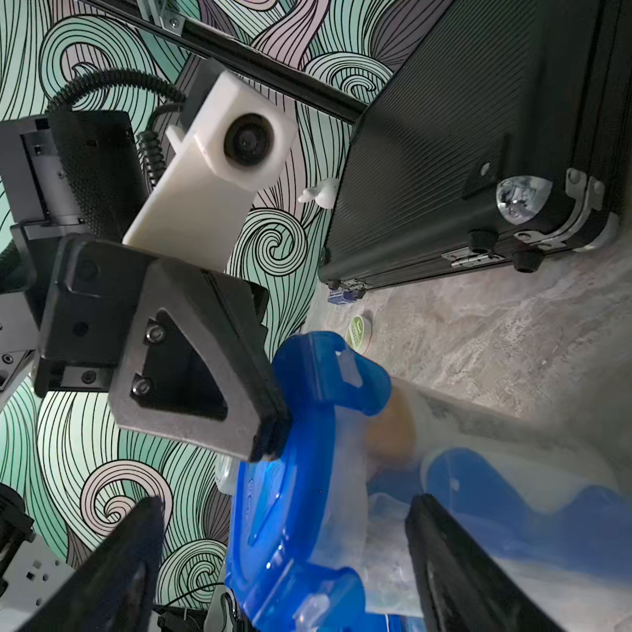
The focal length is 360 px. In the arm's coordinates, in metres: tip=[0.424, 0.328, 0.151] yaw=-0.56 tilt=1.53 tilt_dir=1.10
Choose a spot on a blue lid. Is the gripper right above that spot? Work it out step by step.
Blue lid: at (326, 376)
Going straight down, the gripper lands at: (329, 528)
Offset right in the picture ≈ 0.025 m
Offset up in the picture ≈ 0.028 m
Picture right, in the arm's axes = (cos(yaw), sin(yaw)) = (cos(-0.56), sin(-0.56)) = (0.847, -0.531)
Picture up, in the arm's axes = (-sin(yaw), cos(yaw)) = (0.531, 0.847)
Move = offset right * picture right + offset up * picture up = 0.025 * (0.847, -0.531) + 0.028 * (0.531, 0.847) = (0.036, 0.010) m
Goal = tip + move = (0.424, 0.328) + (0.036, 0.010) = (0.460, 0.338) m
Distance to move = sqrt(0.036^2 + 0.010^2) = 0.037 m
Lined up (within 0.02 m)? 0.037 >= 0.02, so no
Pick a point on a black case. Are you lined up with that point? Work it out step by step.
Black case: at (484, 174)
Going straight down, the gripper lands at: (329, 528)
Offset right in the picture ≈ 0.090 m
Offset up in the picture ≈ 0.143 m
Picture right, in the arm's axes = (cos(yaw), sin(yaw)) = (cos(-0.56), sin(-0.56)) = (0.847, -0.531)
Picture up, in the arm's axes = (-sin(yaw), cos(yaw)) = (0.531, 0.847)
Move = offset right * picture right + offset up * picture up = 0.090 * (0.847, -0.531) + 0.143 * (0.531, 0.847) = (0.152, 0.073) m
Goal = tip + move = (0.424, 0.328) + (0.152, 0.073) = (0.576, 0.401) m
Distance to move = sqrt(0.152^2 + 0.073^2) = 0.169 m
Lined up (within 0.02 m)? 0.169 >= 0.02, so no
